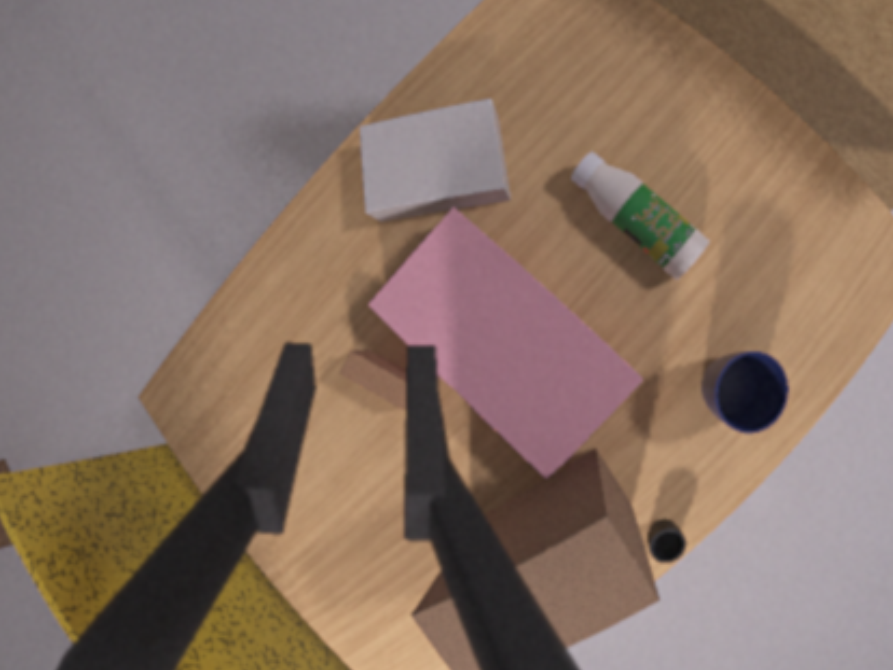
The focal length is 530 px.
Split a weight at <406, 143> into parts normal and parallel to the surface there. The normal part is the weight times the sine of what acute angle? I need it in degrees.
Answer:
about 90°
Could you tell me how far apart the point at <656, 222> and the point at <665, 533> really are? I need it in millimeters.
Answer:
about 262 mm
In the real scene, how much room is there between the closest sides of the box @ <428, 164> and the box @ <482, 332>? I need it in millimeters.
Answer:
about 12 mm
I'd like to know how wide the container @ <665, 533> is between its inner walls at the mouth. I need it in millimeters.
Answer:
about 27 mm
